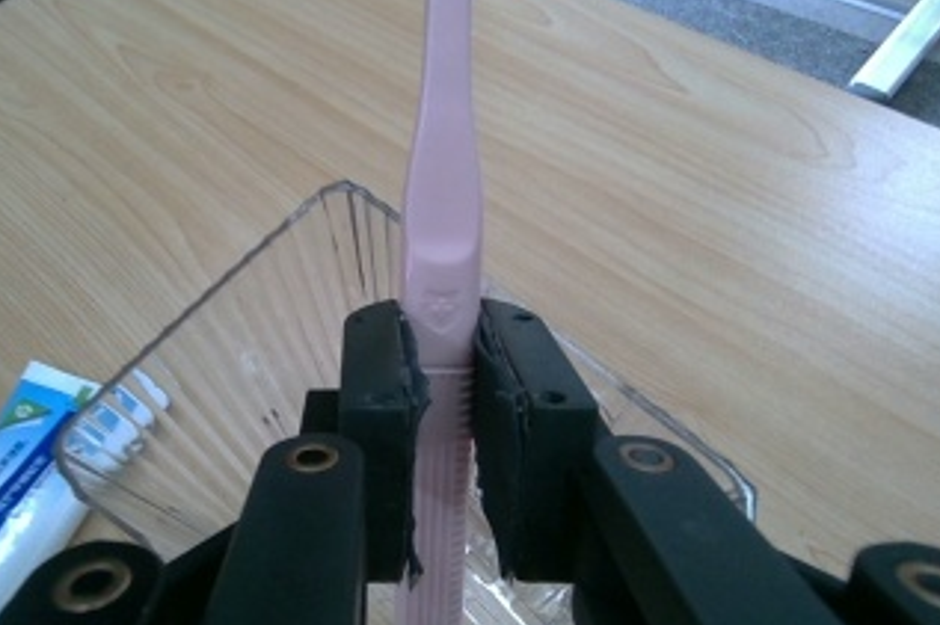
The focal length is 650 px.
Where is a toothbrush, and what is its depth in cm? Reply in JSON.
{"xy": [440, 288], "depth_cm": 9.6}
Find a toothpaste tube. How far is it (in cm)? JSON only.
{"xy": [10, 516], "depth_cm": 21.2}
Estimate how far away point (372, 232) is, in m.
0.16
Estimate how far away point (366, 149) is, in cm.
31.5
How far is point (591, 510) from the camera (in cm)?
7.3
